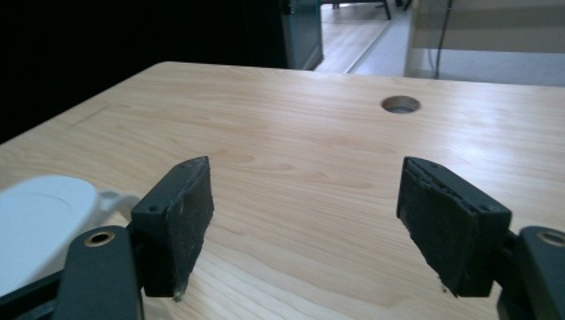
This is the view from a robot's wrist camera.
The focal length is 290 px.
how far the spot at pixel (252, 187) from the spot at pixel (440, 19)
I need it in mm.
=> 1331 millimeters
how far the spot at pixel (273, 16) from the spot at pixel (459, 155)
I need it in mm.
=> 1339 millimeters
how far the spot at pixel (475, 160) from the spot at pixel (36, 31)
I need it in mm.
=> 998 millimeters
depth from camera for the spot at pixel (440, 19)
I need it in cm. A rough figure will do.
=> 123 centimeters
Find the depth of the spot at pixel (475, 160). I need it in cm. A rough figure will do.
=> 29 centimeters
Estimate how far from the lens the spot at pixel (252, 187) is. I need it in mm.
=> 299 millimeters
